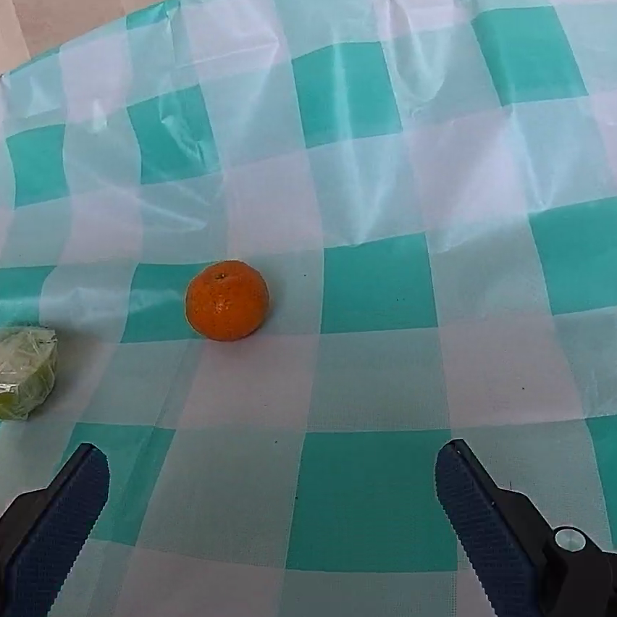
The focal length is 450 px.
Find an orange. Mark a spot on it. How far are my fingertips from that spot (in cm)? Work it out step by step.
Where the fingertips would meet: at (278, 451), depth ~ 12.9 cm
Orange: at (225, 304), depth ~ 20.4 cm
Forward = object depth - fingertip depth = 20.4 - 12.9 = 7.5 cm
Right of the fingertips ~ -2.4 cm
Down from the fingertips ~ -4.8 cm
Total distance = sqrt(forward**2 + right**2 + down**2) = sqrt(7.5**2 + (-2.4)**2 + (-4.8)**2) = 9.2 cm
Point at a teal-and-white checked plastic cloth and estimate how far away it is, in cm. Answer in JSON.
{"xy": [543, 219], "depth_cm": 19.2}
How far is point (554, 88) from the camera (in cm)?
17.5
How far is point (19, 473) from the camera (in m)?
0.184
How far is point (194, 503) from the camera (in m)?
0.158
